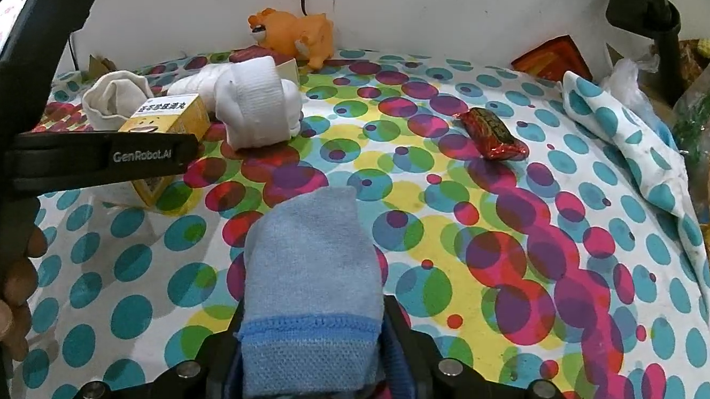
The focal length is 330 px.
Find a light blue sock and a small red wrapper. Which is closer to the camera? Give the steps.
Light blue sock: at (314, 304), depth ~ 9.1 cm
Small red wrapper: at (492, 138), depth ~ 16.5 cm
Comparison: 9.1 < 16.5
Closer: light blue sock
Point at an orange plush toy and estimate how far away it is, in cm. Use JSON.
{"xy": [282, 32], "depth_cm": 25.4}
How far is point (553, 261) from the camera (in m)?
0.130
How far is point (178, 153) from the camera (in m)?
0.137
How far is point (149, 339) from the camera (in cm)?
12.9
